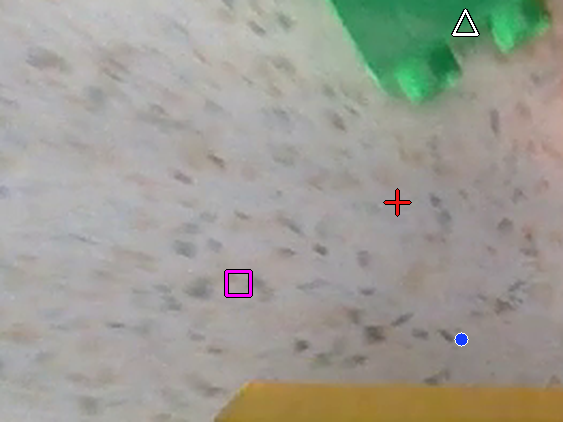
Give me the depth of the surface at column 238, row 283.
13.9 centimetres
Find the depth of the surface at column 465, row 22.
11.7 centimetres
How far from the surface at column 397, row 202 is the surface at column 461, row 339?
2.4 centimetres
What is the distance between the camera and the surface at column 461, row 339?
13.1 centimetres
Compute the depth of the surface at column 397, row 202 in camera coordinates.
13.4 centimetres
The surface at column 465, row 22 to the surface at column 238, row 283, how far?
5.5 centimetres
